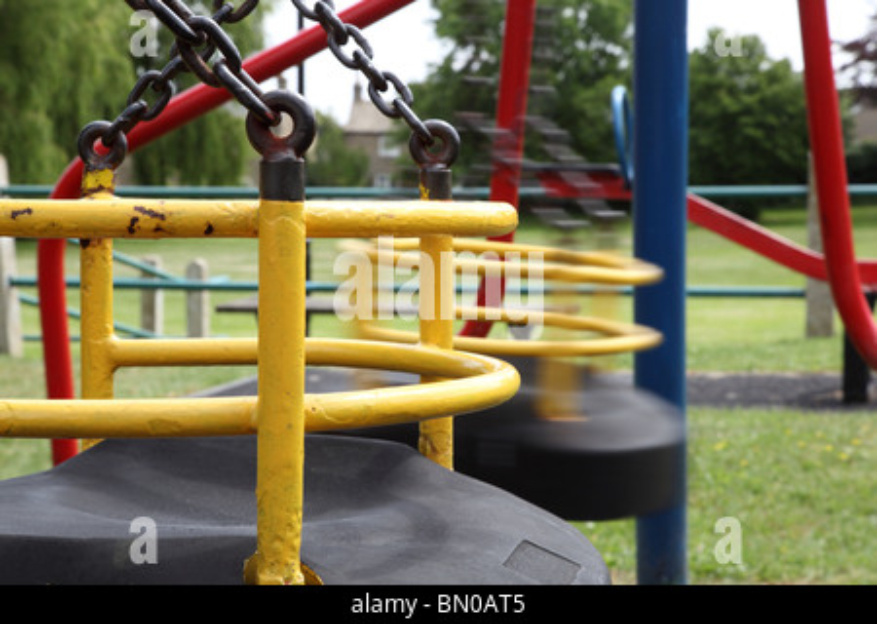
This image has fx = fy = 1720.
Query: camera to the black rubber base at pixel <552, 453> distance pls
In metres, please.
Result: Maybe 2.311 m.
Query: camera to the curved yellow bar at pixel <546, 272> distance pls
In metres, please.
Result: Maybe 2.290 m.
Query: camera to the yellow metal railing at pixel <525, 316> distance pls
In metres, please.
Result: Maybe 2.359 m.
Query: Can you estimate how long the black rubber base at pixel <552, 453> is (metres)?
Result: It comes to about 0.646 m.
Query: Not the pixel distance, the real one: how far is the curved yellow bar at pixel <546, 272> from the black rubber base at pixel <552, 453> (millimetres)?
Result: The distance is about 244 mm.
